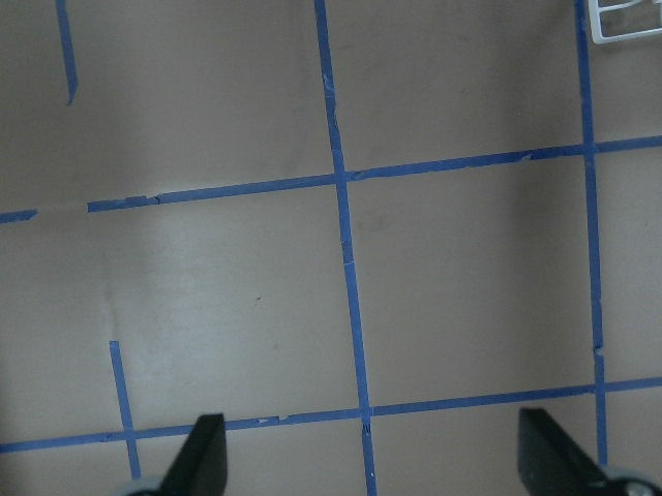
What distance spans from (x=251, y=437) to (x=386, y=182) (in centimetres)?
29.7

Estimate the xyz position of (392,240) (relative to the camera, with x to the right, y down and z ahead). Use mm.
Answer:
(58, -8, 473)

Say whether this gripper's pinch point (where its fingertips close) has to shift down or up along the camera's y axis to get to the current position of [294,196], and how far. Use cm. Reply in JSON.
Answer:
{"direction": "up", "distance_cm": 10.8}

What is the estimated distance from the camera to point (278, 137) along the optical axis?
0.46m

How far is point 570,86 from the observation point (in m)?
0.45

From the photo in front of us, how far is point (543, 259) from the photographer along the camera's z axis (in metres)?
0.47

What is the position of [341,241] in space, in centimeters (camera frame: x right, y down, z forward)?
(0.9, -0.7, 47.4)

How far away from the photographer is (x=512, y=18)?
44.5cm

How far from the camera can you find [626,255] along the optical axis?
47.0 cm

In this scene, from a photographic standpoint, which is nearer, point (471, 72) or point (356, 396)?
point (471, 72)

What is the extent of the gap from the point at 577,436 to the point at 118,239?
50.9 cm

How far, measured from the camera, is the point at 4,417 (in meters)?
0.50

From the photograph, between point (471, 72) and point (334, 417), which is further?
point (334, 417)

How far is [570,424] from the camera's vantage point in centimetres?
49.3

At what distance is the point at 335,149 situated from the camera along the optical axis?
463 mm

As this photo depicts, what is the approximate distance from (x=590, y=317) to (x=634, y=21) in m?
0.28

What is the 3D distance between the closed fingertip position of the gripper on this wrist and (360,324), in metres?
0.33

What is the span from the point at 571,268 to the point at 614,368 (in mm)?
114

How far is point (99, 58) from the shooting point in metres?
0.46

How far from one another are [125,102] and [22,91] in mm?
102

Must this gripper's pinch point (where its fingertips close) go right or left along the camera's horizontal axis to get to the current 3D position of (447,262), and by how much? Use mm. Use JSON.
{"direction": "right", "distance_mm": 101}

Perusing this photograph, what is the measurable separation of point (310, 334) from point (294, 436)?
0.11m

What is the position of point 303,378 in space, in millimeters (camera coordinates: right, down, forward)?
(-30, 134, 493)

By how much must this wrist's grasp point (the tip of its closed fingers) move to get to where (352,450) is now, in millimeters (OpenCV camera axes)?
(8, 153, 341)
